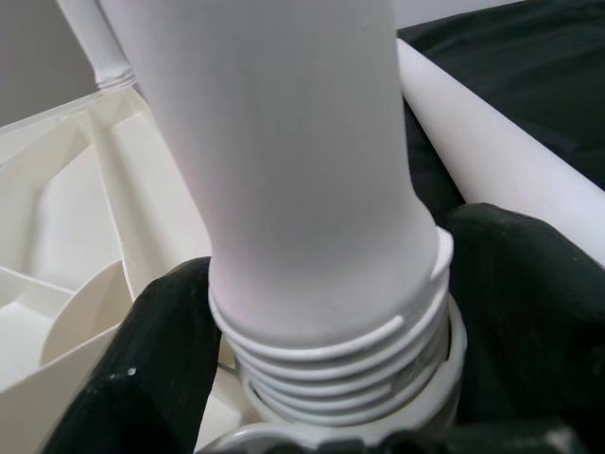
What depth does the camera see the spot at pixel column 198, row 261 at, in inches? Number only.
3.3
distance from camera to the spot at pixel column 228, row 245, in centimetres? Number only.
5.8
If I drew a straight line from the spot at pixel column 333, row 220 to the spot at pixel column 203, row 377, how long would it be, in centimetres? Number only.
4.5
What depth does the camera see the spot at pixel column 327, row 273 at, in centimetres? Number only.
5.6
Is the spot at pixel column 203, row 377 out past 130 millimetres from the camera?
no
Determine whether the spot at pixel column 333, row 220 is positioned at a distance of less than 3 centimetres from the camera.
no
